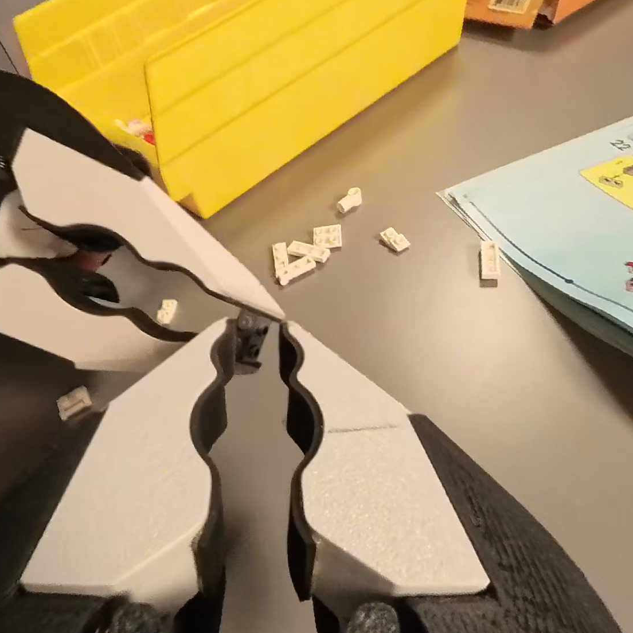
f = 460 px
which one closer to camera, pixel (7, 66) or pixel (590, 476)?
Answer:
Pixel (590, 476)
So how far away from us is pixel (102, 57) in this picture?
Answer:
0.391 metres
Which object lies further away from the lens, pixel (344, 570) or pixel (480, 276)?
Answer:
Pixel (480, 276)
Taking pixel (156, 393) as the reference, how far behind it is pixel (187, 65) in depth?
Answer:
0.152 metres
